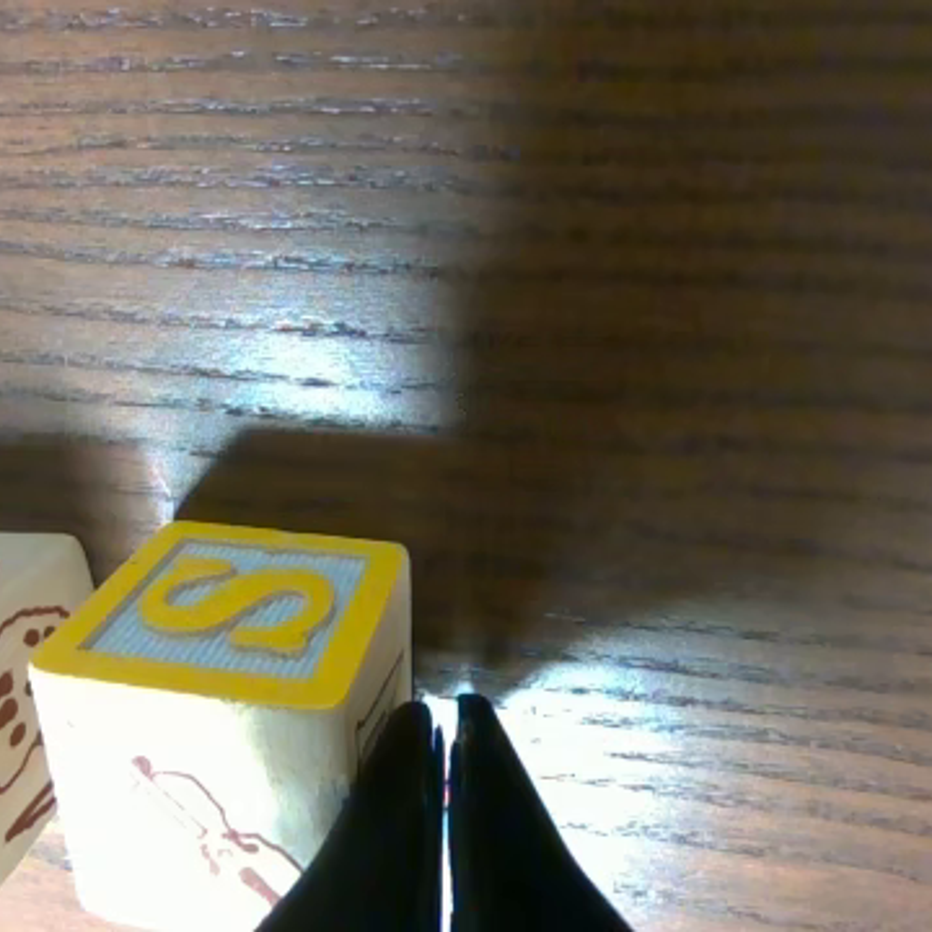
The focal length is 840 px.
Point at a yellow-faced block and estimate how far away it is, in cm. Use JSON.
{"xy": [221, 676], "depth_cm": 7.5}
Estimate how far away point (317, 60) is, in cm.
7.8
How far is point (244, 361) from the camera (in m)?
0.091
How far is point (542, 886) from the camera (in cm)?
5.7
